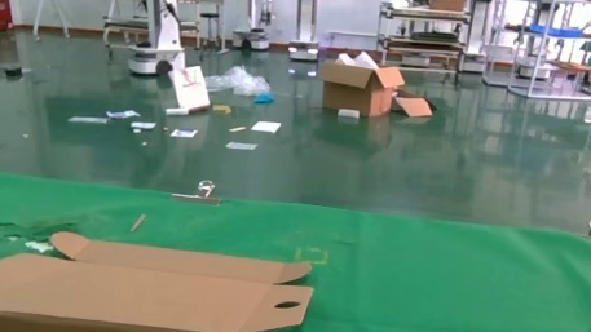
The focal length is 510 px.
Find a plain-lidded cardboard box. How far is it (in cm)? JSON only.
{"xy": [361, 88], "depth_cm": 380.4}
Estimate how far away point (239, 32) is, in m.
5.445
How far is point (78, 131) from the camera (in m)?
3.017
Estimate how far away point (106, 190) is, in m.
0.752
